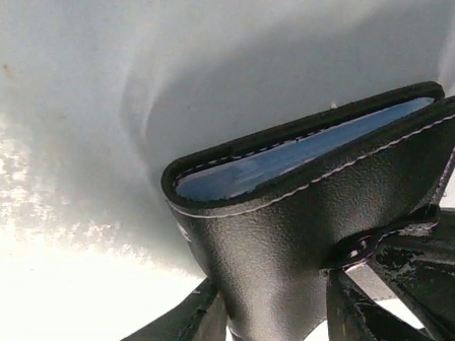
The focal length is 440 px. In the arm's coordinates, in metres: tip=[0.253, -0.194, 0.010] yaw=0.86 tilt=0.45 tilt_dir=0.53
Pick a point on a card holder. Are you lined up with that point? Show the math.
Card holder: at (326, 207)
Where the gripper would land: (277, 278)
Gap right in the picture: about 0.011 m
Gap up in the picture: about 0.047 m
Picture right, in the arm's axes = (cos(yaw), sin(yaw)) = (cos(0.86), sin(0.86)) = (0.652, 0.758)
Picture up, in the arm's axes = (-sin(yaw), cos(yaw)) = (-0.758, 0.652)
Move = gap right * picture right + gap up * picture up = 0.011 * (0.652, 0.758) + 0.047 * (-0.758, 0.652) = (-0.028, 0.039) m
Goal = tip + move = (0.253, -0.194) + (-0.028, 0.039) = (0.225, -0.155) m
Length of the move = sqrt((-0.028)^2 + 0.039^2) = 0.048 m
Lined up (within 0.02 m)? 0.048 >= 0.02, so no
